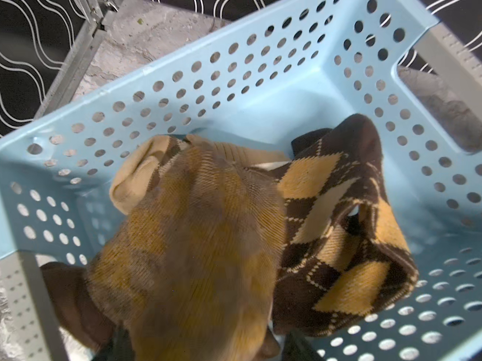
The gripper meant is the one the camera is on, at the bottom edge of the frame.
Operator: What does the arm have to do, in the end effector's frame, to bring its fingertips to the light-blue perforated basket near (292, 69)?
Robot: Right by 7.8 cm, up by 9.1 cm, forward by 19.5 cm
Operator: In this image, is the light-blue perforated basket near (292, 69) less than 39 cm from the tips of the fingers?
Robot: Yes
